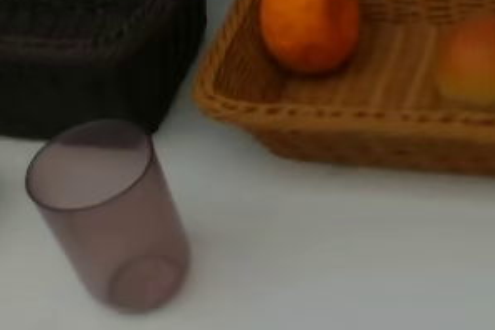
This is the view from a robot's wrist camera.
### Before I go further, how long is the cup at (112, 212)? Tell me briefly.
It comes to about 11.3 cm.

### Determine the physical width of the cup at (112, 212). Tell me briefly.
Just about 6.4 cm.

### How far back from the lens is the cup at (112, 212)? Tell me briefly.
The cup at (112, 212) sits about 51.7 cm away.

